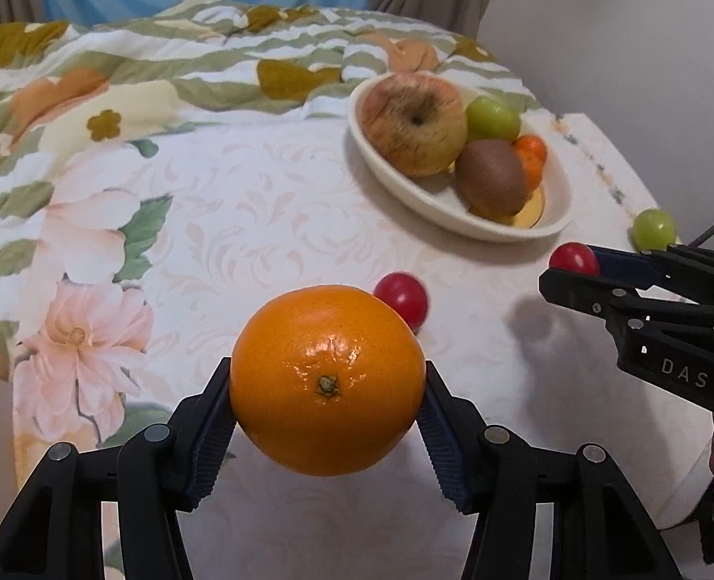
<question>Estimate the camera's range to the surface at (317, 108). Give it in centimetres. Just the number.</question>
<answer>50.9</answer>
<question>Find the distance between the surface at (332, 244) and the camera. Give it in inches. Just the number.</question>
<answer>8.2</answer>
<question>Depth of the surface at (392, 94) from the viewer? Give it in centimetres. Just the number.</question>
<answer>19.2</answer>
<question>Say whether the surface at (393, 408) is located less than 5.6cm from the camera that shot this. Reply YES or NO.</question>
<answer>NO</answer>
